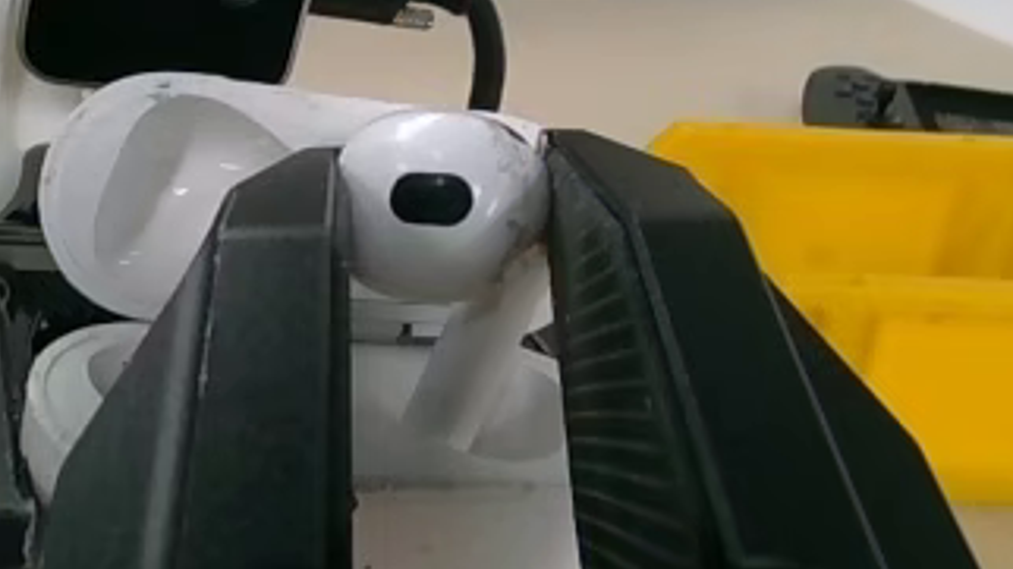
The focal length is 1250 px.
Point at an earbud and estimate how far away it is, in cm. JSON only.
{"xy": [448, 193], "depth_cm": 9.7}
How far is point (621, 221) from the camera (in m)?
0.080
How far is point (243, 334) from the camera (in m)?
0.069
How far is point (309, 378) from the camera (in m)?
0.066
